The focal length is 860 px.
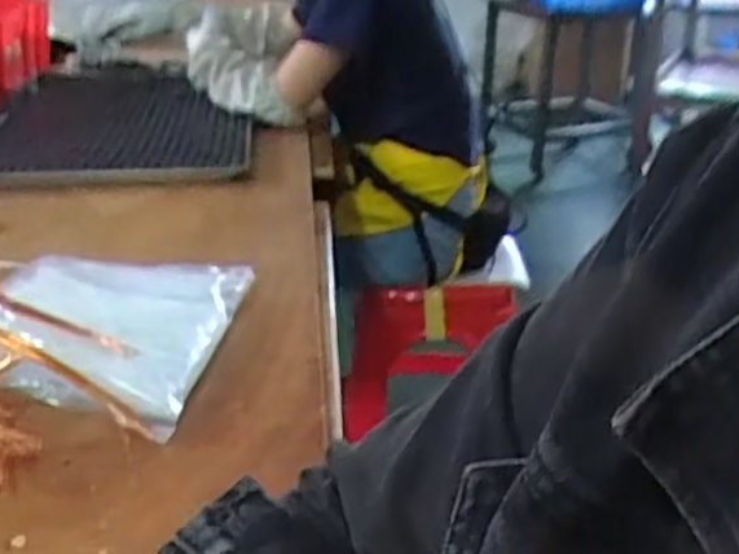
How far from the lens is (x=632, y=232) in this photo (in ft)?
0.864

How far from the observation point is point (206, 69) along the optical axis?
1.705 meters

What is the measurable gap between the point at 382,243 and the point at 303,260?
0.476 metres

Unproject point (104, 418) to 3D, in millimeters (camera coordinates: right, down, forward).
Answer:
(-191, 102, 623)

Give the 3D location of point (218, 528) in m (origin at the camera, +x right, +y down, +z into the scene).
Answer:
(-0.057, 0.095, 0.324)

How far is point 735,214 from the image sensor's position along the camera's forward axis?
9.26 inches

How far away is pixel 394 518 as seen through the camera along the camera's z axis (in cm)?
30.9

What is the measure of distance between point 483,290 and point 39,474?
3.746 ft

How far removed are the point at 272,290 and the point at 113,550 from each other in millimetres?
383

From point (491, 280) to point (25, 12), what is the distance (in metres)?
0.984

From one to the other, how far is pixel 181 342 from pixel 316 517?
38.4 centimetres

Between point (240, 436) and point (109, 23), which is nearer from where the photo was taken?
point (240, 436)

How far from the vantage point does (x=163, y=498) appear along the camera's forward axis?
21.98 inches

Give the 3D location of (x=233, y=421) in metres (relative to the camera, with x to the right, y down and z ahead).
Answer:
(-0.101, 0.107, 0.640)

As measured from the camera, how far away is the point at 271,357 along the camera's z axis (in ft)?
2.450

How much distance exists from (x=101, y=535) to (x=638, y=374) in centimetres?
39.7

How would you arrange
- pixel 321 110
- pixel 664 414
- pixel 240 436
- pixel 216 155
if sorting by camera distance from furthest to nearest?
pixel 216 155
pixel 321 110
pixel 240 436
pixel 664 414

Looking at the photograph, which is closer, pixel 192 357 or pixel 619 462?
pixel 619 462

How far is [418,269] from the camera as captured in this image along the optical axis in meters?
1.640

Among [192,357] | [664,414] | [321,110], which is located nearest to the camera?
[664,414]

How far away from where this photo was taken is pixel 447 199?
5.624 ft

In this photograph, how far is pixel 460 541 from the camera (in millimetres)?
284

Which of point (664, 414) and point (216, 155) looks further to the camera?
point (216, 155)
